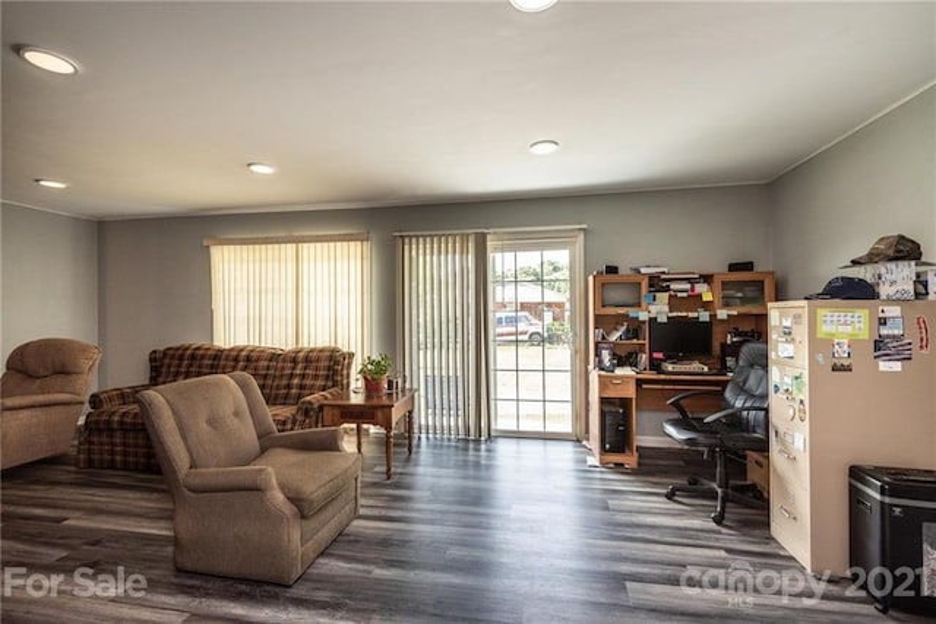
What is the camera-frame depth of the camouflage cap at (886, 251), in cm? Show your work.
Edge pixels: (850, 260), (922, 255)
Actual size across the view ≈ 36.5 cm
Size in the image = √((922 - 850)² + (260 - 255)²) = 72 px
Focal length ≈ 410 px
Depth = focal length × actual size / size in the image = 410 × 36.5 / 72 = 207.8 cm
